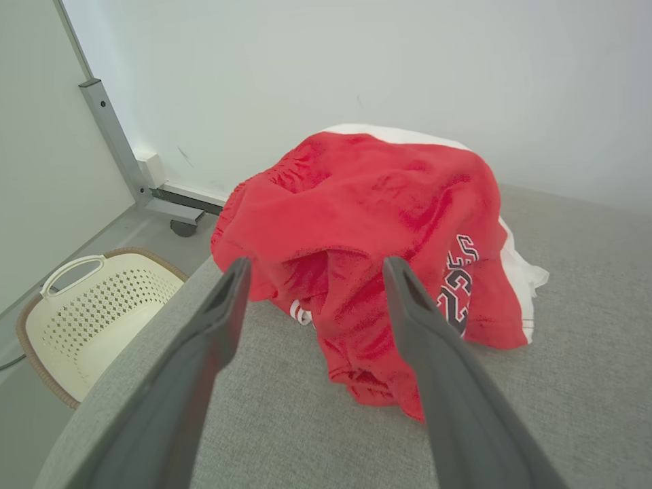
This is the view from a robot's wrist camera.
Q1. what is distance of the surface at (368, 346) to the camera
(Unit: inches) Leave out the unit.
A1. 7.2

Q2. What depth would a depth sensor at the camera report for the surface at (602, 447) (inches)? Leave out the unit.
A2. 7.3

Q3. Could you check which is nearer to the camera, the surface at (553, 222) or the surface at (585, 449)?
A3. surface at (585, 449)

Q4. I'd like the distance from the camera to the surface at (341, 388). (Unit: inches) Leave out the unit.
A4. 8.7

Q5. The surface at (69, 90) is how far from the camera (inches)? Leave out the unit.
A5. 24.6

